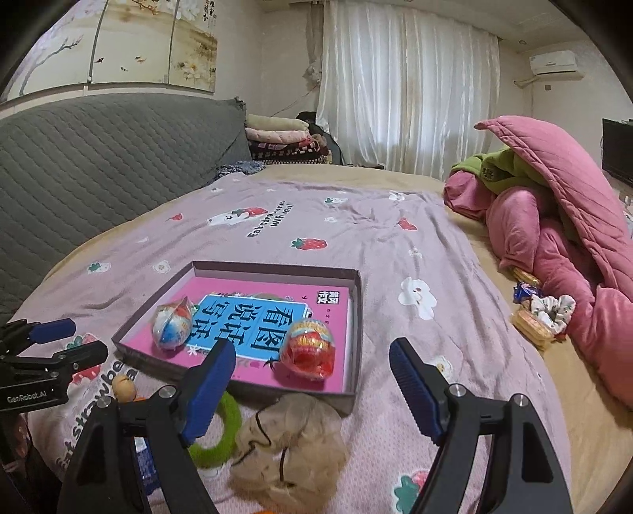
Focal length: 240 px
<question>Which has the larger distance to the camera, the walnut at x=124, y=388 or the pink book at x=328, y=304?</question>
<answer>the pink book</answer>
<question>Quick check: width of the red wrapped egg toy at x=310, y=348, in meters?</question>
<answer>about 0.053 m</answer>
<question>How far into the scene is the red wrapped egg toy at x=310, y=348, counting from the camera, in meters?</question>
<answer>about 0.215 m</answer>
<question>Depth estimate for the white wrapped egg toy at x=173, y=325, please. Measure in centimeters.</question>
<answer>about 24.3 cm</answer>
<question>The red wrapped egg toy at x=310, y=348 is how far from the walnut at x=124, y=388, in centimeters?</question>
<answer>about 21.6 cm</answer>
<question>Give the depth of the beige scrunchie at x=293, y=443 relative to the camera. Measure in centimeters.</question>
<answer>about 14.3 cm</answer>
